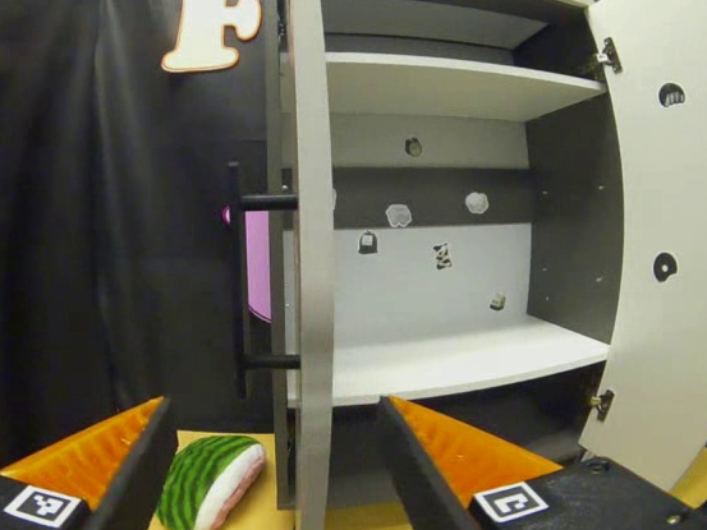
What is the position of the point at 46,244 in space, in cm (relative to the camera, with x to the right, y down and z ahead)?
(-53.3, -2.8, 57.0)

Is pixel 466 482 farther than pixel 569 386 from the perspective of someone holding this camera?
No

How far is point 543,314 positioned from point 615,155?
15.06 inches

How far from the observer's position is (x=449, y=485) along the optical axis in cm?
9.5

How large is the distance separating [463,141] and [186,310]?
68.9 centimetres

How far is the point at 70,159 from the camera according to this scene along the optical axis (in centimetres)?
63.5

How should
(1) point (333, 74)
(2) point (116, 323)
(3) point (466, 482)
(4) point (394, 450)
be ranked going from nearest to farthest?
(3) point (466, 482) < (4) point (394, 450) < (1) point (333, 74) < (2) point (116, 323)

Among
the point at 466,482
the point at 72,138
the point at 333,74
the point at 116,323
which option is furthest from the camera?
the point at 116,323

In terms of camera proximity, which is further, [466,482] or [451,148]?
[451,148]

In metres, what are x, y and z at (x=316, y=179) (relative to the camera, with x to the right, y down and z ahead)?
(-0.016, -0.042, 0.174)

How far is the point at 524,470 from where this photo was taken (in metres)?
0.100

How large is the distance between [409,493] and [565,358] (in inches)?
20.88

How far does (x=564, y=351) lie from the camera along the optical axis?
1.872 ft

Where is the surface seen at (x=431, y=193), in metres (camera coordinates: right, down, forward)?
(0.148, -0.147, 0.743)

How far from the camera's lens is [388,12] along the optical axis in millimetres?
545

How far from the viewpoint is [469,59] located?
69.7cm

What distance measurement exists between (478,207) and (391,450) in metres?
0.692

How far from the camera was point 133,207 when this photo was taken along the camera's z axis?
29.61 inches

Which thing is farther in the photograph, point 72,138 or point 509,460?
point 72,138

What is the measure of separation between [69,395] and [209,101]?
2.434 feet

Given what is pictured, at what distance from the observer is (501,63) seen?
70.9 centimetres

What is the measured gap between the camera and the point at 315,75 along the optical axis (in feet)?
0.551

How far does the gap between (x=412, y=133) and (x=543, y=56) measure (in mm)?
316
